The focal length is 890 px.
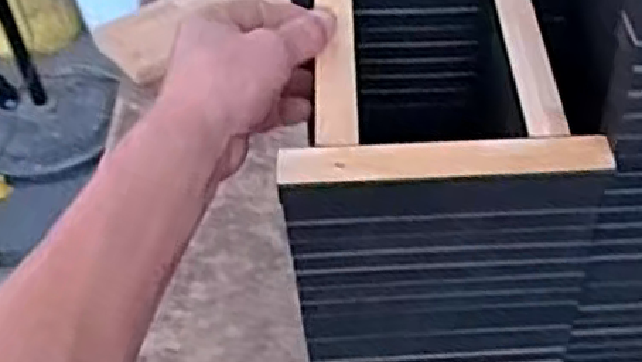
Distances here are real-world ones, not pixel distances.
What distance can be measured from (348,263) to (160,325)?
1.932 feet

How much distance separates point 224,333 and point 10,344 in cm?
68.7

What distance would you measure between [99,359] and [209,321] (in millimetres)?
678

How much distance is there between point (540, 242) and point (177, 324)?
0.641m

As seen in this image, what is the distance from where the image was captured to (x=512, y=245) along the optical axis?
526mm

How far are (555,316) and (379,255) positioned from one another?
0.137m

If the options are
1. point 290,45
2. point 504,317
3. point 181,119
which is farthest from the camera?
point 504,317

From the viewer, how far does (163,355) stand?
105.1cm

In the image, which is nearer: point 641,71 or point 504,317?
point 641,71

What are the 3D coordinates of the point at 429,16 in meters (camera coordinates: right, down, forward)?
(0.084, -0.127, 0.693)

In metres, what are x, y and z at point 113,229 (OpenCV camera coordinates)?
(-0.096, 0.024, 0.433)

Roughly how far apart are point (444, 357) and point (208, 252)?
586mm

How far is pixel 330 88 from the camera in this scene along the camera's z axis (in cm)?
52.4

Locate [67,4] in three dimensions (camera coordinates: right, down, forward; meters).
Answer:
(-0.743, -0.517, 2.809)

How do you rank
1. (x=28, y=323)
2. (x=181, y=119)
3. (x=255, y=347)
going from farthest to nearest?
(x=255, y=347) → (x=181, y=119) → (x=28, y=323)

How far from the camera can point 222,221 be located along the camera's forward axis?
1175 mm

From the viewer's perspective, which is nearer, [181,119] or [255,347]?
[181,119]

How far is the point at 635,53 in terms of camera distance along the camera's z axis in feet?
1.398

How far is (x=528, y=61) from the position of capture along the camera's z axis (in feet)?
1.769

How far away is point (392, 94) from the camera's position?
2.374 ft

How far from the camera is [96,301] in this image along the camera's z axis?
16.38 inches

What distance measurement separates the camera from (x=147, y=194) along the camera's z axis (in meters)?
0.445

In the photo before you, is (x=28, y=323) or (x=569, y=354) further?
(x=569, y=354)
